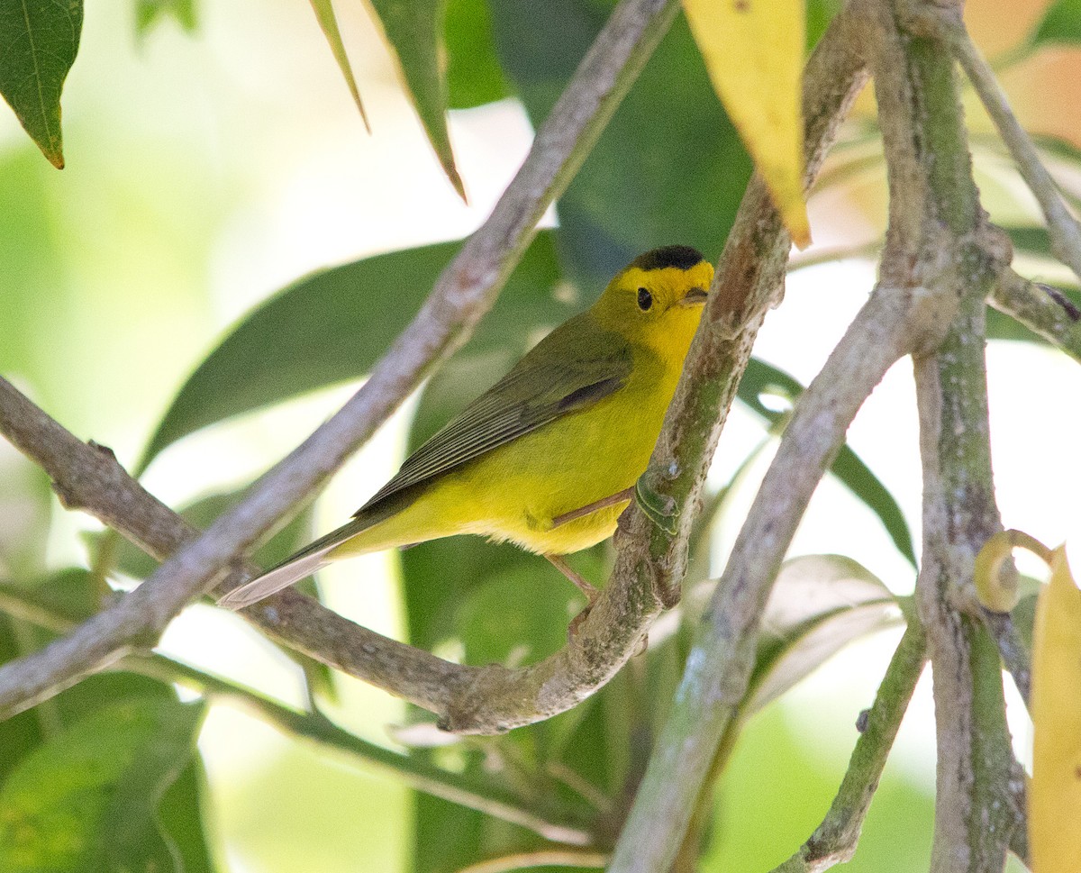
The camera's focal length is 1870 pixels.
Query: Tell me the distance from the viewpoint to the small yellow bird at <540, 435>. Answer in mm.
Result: Around 355 mm
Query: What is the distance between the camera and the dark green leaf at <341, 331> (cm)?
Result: Around 32.8 cm
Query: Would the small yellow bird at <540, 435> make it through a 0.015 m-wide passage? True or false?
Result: False
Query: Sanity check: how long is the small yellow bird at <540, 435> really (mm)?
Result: Around 110 mm
